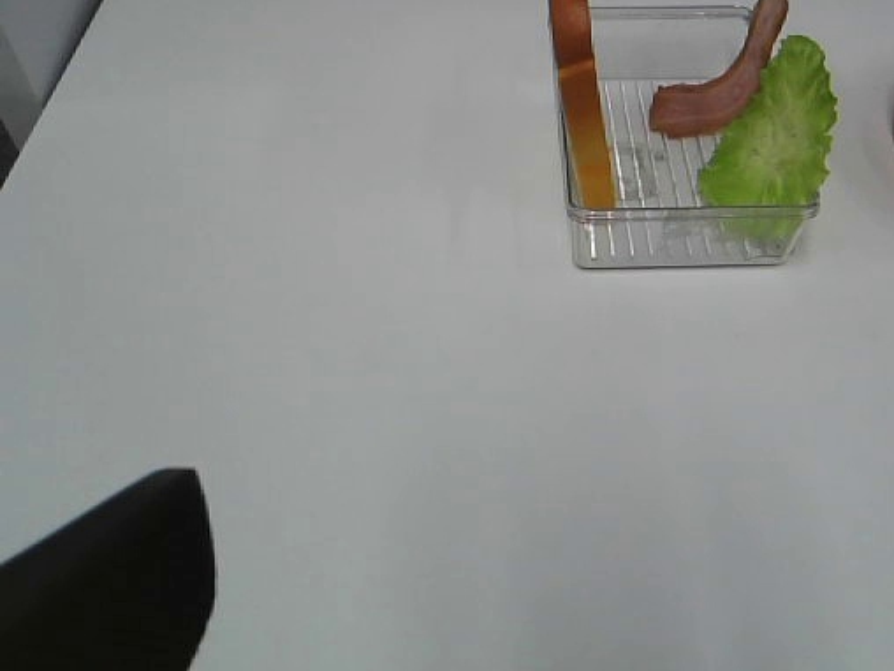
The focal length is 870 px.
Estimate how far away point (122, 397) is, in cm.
41.5
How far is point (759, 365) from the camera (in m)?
0.444
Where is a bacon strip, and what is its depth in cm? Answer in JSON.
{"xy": [687, 110], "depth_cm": 56.4}
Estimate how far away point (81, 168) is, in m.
0.515
